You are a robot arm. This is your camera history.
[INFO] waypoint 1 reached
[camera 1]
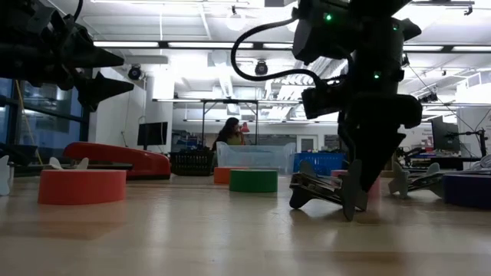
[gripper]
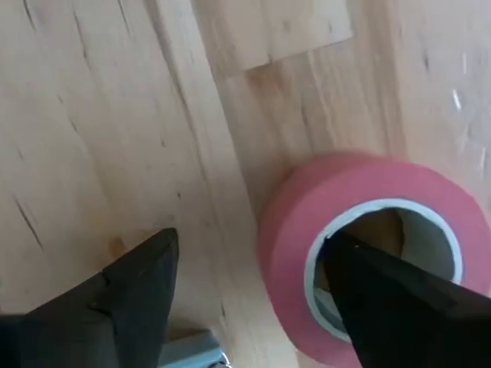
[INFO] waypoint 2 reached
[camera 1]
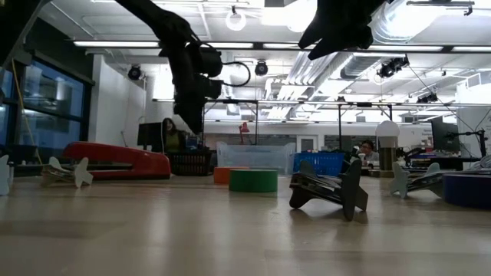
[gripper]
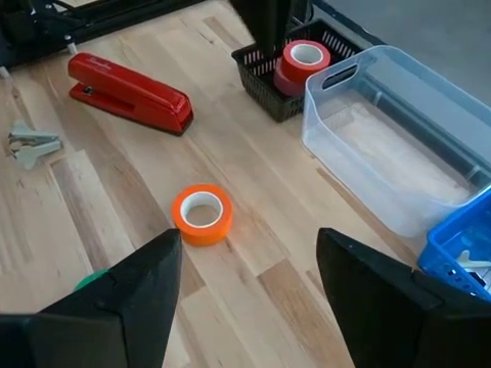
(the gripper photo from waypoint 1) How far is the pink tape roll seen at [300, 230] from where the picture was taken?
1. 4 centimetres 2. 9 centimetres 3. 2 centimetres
2.

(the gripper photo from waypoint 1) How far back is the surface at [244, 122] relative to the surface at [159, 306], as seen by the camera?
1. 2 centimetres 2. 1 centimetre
1.

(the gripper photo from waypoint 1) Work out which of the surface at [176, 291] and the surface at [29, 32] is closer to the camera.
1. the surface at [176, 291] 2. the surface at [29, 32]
2.

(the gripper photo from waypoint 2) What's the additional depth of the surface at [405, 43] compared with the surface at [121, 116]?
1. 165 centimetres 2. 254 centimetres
1.

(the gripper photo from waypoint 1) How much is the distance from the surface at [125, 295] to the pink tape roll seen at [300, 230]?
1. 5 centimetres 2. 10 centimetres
1.

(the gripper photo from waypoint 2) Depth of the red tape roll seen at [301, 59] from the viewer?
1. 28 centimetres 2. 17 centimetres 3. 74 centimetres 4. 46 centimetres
4.

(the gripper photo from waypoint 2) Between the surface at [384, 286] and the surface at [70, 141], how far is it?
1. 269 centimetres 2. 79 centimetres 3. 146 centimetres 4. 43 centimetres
4.

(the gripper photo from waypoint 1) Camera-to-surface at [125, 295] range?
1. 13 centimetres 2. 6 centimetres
2.

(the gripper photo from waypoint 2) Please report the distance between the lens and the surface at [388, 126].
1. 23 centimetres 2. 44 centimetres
2.

